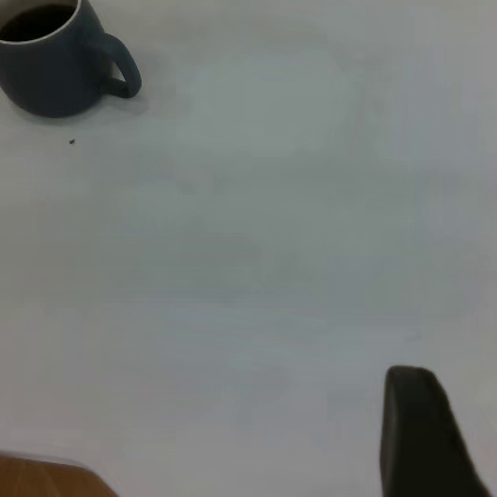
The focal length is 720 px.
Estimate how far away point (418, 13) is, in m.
0.56
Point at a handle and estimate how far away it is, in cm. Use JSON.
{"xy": [105, 43], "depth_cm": 48.3}
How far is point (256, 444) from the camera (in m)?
0.41
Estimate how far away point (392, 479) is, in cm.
8.7
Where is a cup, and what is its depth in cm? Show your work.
Position in the image: (51, 51)
Edge pixels: (2, 86), (96, 15)
Apparent span = sqrt((96 - 2)**2 + (86 - 15)**2) = 118 px
True span ~ 8.2 cm
Depth = focal length * true span / apparent span = 720 * 8.2 / 118 = 50.0 cm
